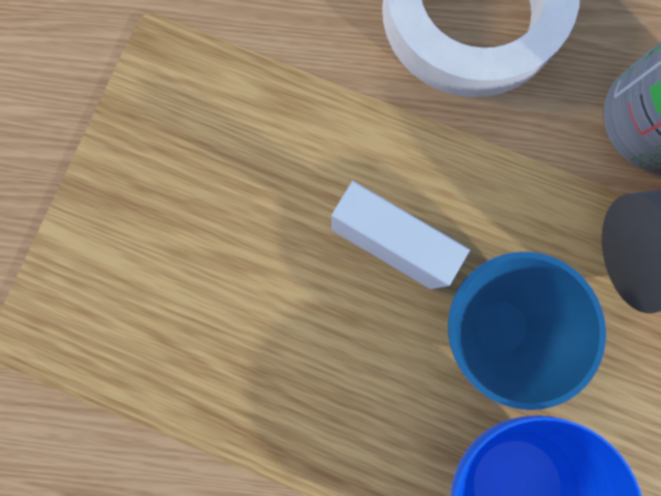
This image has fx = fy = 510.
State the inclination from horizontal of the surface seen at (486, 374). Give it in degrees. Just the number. 60
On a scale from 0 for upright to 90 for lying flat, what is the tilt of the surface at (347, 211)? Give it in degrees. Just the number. 90
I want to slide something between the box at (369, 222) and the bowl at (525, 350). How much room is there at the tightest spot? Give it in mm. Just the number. 6
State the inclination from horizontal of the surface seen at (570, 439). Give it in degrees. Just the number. 61
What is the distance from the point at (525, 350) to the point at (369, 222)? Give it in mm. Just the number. 124
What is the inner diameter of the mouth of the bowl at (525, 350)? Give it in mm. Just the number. 74
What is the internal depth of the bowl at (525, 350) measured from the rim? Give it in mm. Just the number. 41
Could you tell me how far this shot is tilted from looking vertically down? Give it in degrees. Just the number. 7
